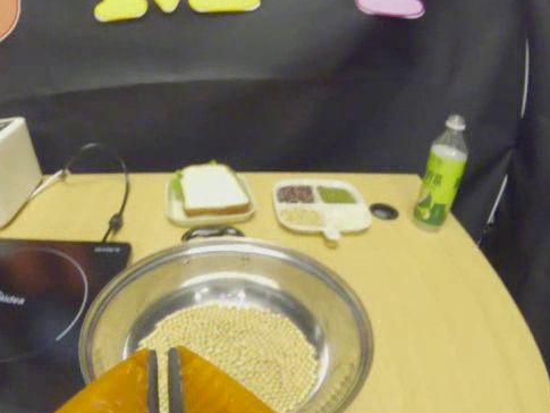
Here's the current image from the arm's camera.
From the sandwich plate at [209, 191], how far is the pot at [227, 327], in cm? 30.5 centimetres
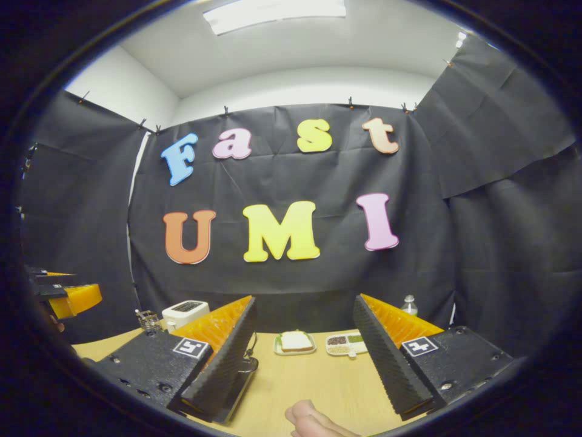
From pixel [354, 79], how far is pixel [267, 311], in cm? 254.1 centimetres
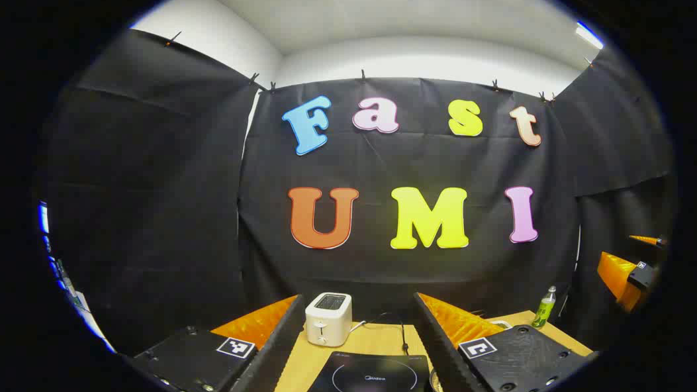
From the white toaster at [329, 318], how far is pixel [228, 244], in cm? 60.1 centimetres
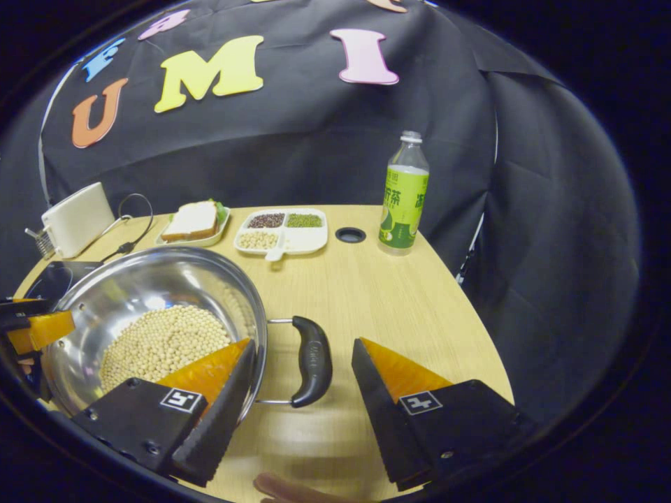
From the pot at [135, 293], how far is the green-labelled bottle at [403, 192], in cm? 39.1 centimetres
